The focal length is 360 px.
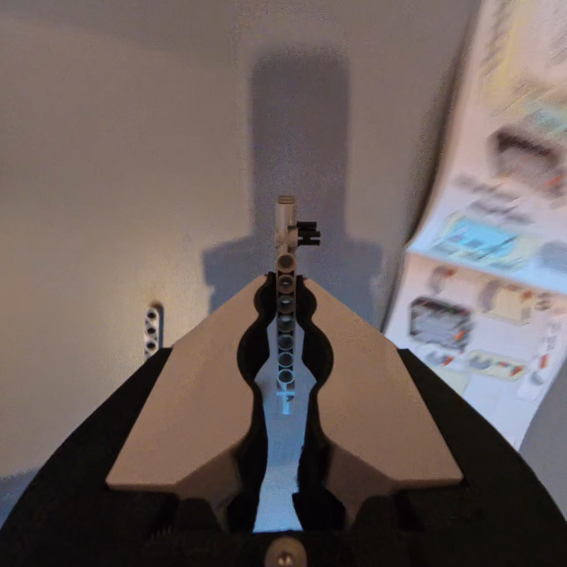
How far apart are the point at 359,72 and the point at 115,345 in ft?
0.62

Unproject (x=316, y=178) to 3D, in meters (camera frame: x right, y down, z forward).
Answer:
(0.018, -0.054, 0.194)

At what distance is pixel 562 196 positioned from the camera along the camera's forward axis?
0.20m

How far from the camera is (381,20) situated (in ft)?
0.61

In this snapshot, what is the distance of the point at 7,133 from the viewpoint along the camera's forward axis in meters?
0.17

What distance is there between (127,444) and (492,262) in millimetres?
207

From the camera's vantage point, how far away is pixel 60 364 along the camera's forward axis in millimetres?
188

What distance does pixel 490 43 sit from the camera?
19.0cm

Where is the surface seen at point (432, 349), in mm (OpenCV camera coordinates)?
(89, 40, 209)

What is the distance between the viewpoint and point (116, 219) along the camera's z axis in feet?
0.60

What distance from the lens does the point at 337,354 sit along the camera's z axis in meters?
0.09

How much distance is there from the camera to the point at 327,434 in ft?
0.23

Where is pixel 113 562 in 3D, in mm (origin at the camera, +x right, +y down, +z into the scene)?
(-24, 39, 48)

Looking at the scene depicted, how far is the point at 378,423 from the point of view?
0.237 feet
